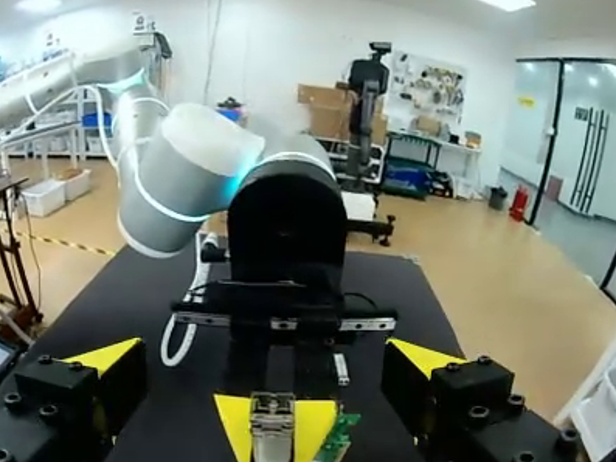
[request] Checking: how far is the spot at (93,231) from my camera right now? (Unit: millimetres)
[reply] roughly 2142 mm
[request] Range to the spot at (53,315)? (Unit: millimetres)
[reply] roughly 1286 mm
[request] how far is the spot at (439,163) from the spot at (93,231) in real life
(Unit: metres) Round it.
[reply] roughly 4.40 m
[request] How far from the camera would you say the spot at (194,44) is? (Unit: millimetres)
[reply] roughly 3685 mm
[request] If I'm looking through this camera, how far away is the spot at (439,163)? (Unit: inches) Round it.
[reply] roughly 176 in
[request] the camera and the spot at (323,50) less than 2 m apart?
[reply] no
